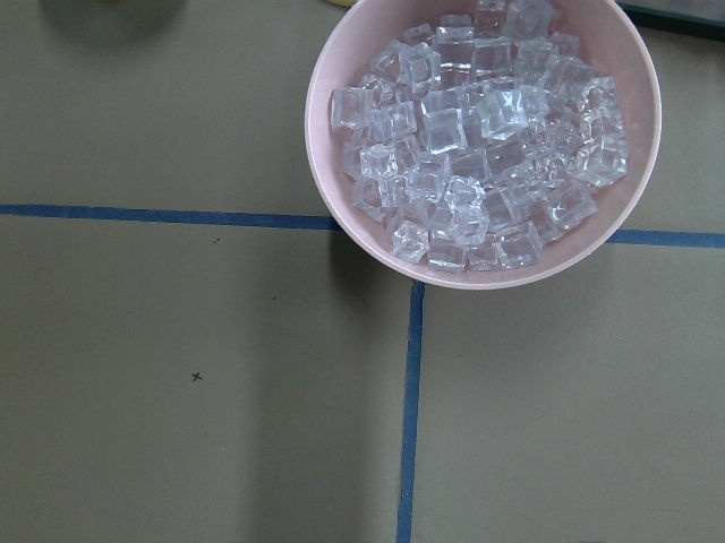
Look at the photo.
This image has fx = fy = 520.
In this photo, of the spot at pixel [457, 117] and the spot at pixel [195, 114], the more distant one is the spot at pixel [195, 114].
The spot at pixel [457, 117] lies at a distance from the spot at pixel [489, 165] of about 1.5 in.
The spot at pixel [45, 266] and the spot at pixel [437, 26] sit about 14.1 in from each other.
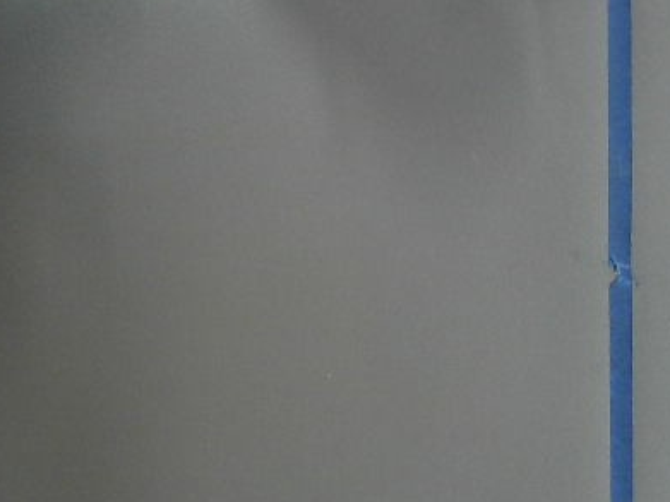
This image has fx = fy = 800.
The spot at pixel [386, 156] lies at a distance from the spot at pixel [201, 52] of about 3.6 in.
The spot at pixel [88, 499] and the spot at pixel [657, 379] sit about 10.2 in from each other.
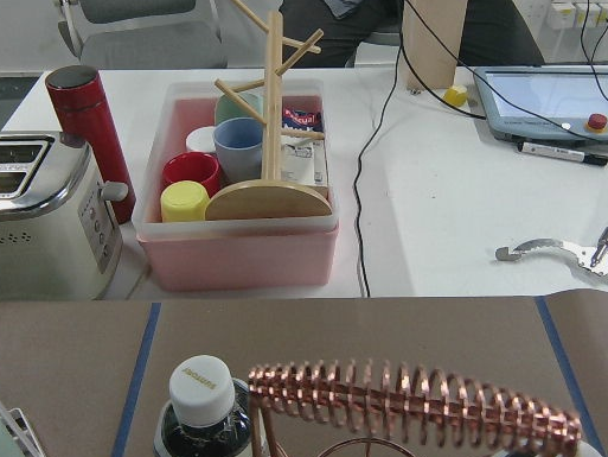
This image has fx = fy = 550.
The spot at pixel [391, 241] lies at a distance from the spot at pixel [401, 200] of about 3.7 in.
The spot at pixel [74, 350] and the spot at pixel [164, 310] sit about 3.6 in from each other.
